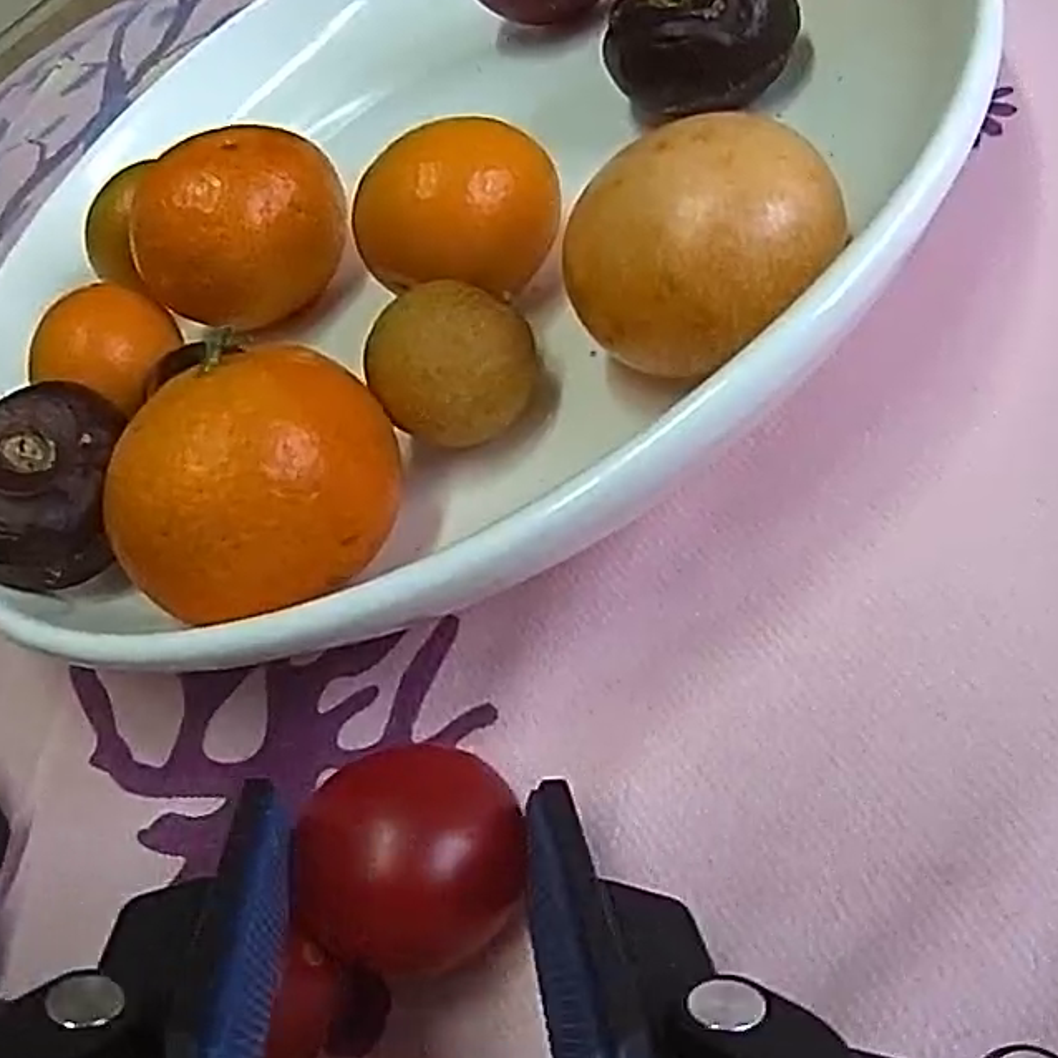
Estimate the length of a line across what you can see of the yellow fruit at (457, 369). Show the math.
Actual span ~ 2.7 cm
Edges: (391, 303), (513, 425)
Span in pixels = sqrt((513 - 391)**2 + (425 - 303)**2) = 173 px
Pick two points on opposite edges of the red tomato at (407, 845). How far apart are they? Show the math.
Actual span ~ 2.9 cm
Edges: (404, 747), (413, 976)
Span in pixels = sqrt((413 - 404)**2 + (976 - 747)**2) = 229 px
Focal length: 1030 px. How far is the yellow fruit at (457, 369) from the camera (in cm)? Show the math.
Depth = focal length * actual span / span in pixels = 1030 * 2.7 / 173 = 16.1 cm
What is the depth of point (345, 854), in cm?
12.1
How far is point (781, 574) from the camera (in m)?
0.135
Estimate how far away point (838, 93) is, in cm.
16.8
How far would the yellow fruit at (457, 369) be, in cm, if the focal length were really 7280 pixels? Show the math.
Depth = focal length * actual span / span in pixels = 7280 * 2.7 / 173 = 113.6 cm
